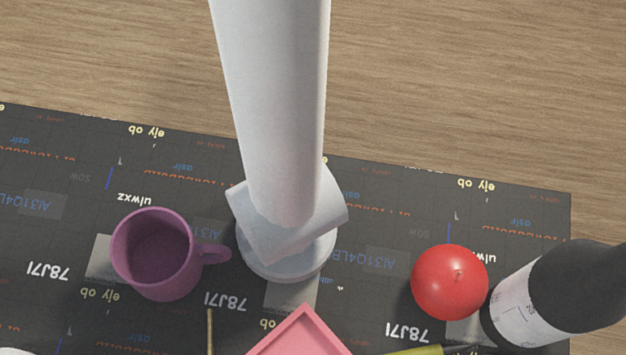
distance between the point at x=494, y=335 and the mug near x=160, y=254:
38 cm
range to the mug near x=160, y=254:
70 cm
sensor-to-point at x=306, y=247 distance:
67 cm
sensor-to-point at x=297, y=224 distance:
58 cm
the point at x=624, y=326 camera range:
153 cm
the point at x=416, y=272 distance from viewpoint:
65 cm
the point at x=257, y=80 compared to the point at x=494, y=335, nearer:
the point at x=257, y=80
